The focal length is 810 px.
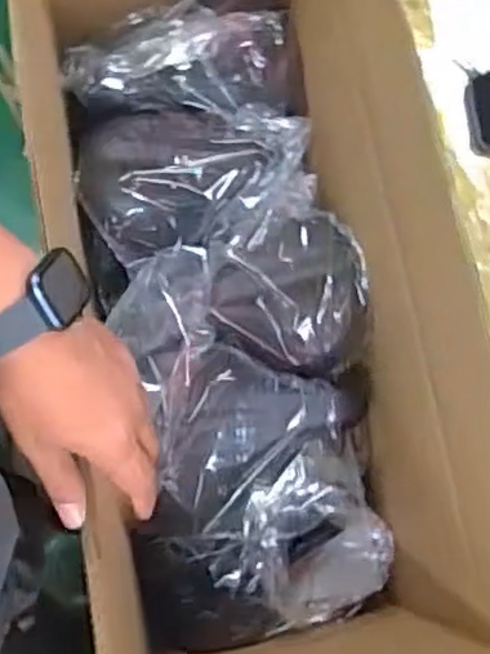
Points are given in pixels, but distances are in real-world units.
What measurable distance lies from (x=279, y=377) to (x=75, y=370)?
405 mm

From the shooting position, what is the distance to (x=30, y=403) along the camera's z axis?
451mm

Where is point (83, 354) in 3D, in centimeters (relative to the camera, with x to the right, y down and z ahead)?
(-9.5, 1.6, 46.7)

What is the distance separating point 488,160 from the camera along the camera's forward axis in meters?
0.764

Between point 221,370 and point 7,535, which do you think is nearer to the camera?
point 7,535

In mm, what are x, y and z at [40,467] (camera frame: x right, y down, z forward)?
(-125, 85, 489)

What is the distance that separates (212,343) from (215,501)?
16.0 cm

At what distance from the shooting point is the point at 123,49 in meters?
0.924

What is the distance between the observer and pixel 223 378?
2.722ft

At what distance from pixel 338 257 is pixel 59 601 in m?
0.854

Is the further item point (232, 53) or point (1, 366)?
point (232, 53)

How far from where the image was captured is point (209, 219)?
89.4 centimetres

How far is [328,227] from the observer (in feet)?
2.917

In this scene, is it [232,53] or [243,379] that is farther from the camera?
[232,53]

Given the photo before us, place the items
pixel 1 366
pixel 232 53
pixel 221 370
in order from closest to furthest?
pixel 1 366 < pixel 221 370 < pixel 232 53

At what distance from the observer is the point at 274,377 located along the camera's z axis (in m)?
0.842

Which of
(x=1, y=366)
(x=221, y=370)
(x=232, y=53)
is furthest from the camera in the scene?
(x=232, y=53)

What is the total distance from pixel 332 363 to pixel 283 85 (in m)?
0.336

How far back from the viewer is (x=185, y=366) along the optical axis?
2.715ft

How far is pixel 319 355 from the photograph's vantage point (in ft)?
2.788

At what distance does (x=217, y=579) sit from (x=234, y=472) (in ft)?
0.385

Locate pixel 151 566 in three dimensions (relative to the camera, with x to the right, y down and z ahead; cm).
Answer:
(-10.1, 25.7, 87.0)

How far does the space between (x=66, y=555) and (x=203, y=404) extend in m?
0.663
